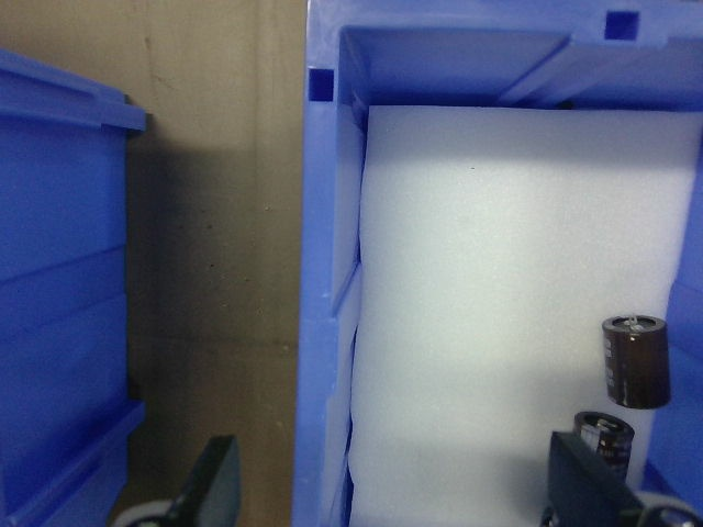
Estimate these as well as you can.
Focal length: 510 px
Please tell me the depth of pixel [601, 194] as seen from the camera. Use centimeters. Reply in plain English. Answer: From the viewpoint of this photo, pixel [601, 194] is 28.6 centimeters away.
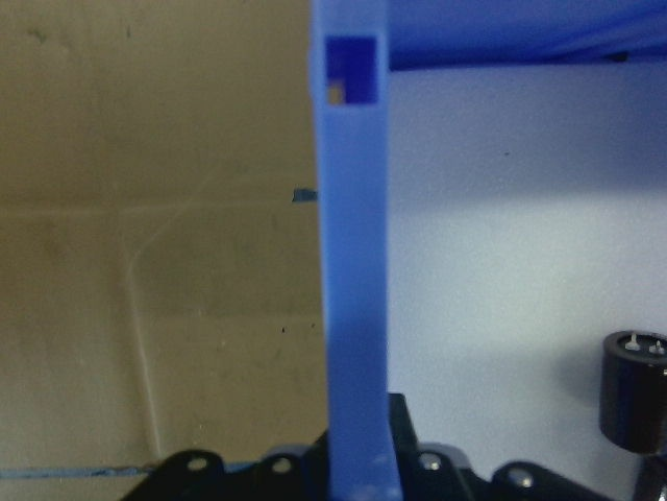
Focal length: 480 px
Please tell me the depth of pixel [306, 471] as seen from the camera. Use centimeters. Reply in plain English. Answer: From the viewpoint of this photo, pixel [306, 471] is 11.1 centimeters away.
